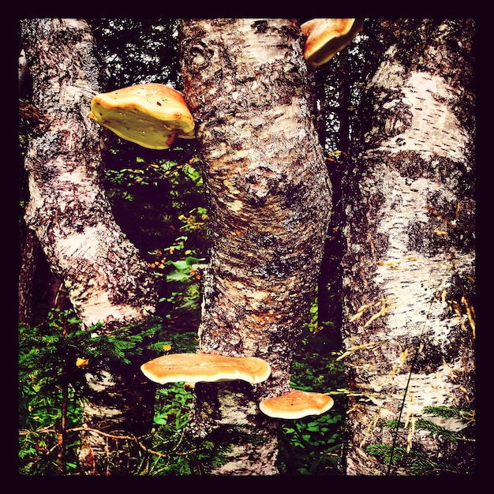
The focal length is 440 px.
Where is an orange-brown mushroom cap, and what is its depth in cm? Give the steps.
Location: (205, 368)
Edges: (140, 368), (270, 369)
Size in pixels = sqrt((270 - 140)^2 + (369 - 368)^2) = 130 px
Real size ≈ 17.0 cm
Distance = focal length * real size / size in pixels = 440 * 17.0 / 130 = 57.5 cm
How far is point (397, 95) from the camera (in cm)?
64.7
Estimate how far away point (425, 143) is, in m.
0.640
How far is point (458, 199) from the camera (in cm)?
64.7
